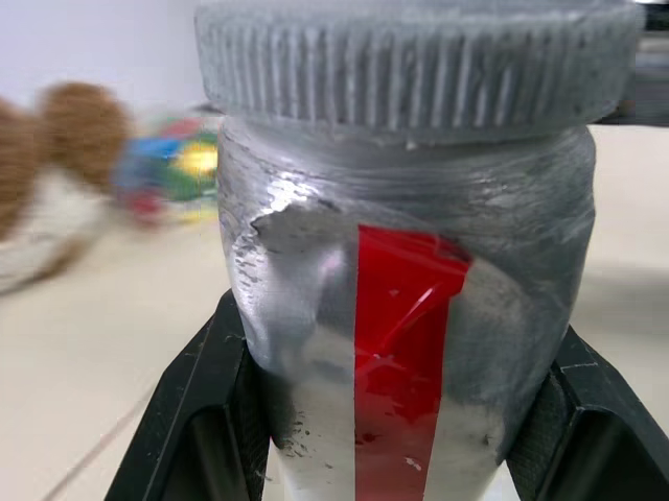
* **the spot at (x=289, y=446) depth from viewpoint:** 3 in
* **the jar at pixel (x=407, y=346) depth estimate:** 2 in
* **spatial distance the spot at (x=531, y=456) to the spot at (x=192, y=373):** 2 in
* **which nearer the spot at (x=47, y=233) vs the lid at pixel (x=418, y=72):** The lid at pixel (x=418, y=72)
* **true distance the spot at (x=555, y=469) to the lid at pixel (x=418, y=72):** 2 in
